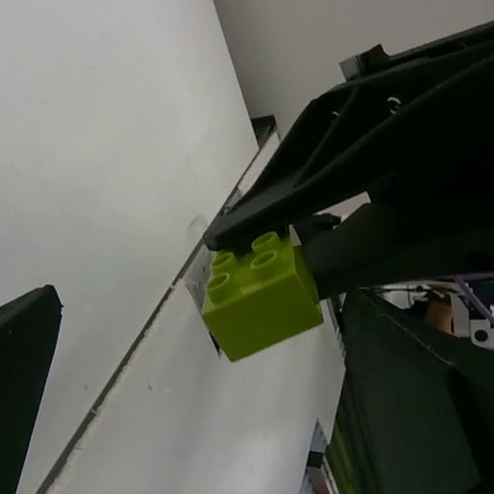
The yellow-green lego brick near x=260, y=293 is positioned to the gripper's right.
